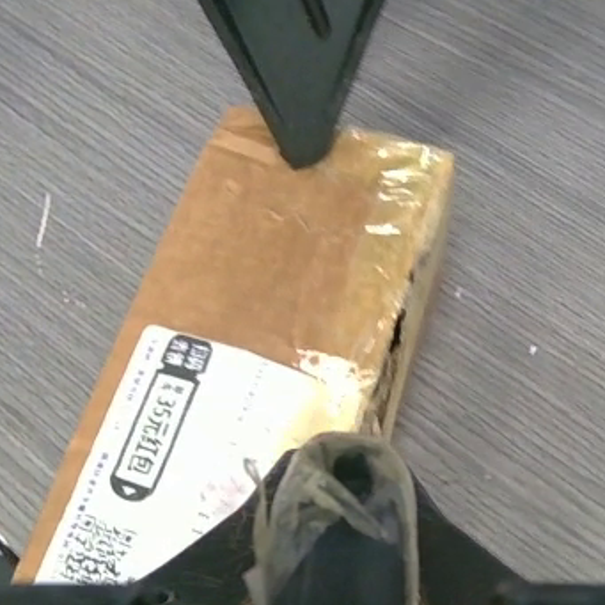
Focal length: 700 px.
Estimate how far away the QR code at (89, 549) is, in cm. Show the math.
True size ≈ 1.7 cm
Edges: (63, 548), (128, 551)
Apparent size = √((128 − 63)² + (551 − 548)²) = 65 px
Distance from the camera = focal length × true size ÷ apparent size = 700 × 1.7 ÷ 65 = 18.3 cm
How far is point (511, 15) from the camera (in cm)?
29.1
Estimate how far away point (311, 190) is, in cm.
19.3
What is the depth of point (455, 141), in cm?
27.7
